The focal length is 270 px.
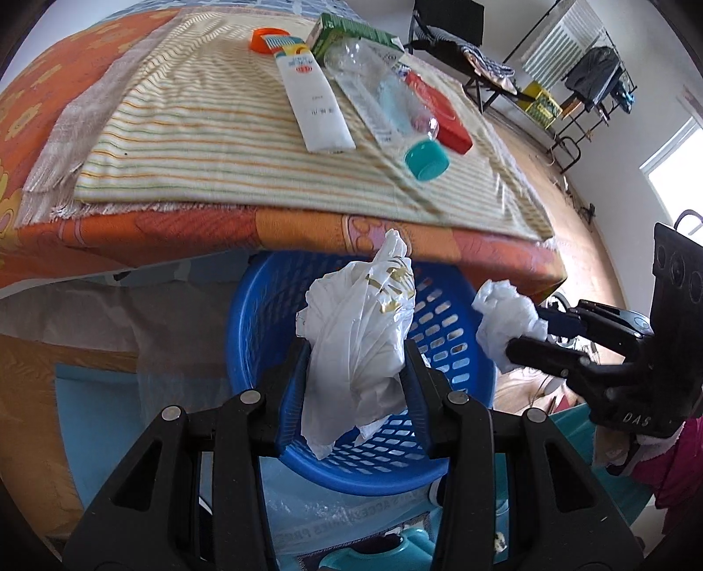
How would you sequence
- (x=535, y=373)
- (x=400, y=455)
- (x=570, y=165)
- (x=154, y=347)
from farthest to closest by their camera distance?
(x=570, y=165) > (x=535, y=373) > (x=154, y=347) > (x=400, y=455)

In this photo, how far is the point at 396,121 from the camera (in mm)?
246

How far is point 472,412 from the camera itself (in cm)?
6.7

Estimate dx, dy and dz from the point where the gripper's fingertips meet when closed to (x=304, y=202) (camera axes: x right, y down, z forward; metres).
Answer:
(-0.030, -0.081, 0.033)

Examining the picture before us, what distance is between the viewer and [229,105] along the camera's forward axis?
16.9 centimetres

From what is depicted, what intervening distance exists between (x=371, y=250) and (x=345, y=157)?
80 mm

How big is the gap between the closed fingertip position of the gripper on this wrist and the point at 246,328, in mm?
94

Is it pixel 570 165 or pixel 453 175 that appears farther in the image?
pixel 570 165

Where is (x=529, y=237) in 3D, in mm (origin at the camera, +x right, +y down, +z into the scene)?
(226, -51, 290)

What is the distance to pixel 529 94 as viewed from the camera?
1419 millimetres

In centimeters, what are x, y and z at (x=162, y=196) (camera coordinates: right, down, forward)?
(-11.1, -4.7, 12.4)

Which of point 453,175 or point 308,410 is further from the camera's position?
point 453,175

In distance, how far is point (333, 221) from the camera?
17.0 cm

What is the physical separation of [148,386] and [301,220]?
38.7 centimetres

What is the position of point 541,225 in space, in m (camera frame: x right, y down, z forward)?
(0.269, -0.073, 0.312)

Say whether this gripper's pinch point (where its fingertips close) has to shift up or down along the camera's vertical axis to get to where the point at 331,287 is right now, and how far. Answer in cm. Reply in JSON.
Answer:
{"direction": "up", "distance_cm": 3.1}

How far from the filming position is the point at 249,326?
19.9 centimetres

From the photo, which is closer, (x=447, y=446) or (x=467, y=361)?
(x=447, y=446)

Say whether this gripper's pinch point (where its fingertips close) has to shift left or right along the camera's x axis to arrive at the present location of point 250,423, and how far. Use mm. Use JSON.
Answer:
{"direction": "left", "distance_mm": 29}

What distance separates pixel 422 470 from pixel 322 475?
8.7 cm

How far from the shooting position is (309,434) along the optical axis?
104 millimetres

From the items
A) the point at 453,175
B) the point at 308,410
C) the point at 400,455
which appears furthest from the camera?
the point at 453,175

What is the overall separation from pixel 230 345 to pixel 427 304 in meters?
0.237

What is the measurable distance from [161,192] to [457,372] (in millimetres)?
320

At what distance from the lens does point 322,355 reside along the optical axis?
9.7 centimetres

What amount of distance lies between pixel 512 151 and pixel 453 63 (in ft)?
2.903

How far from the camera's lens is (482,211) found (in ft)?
0.843
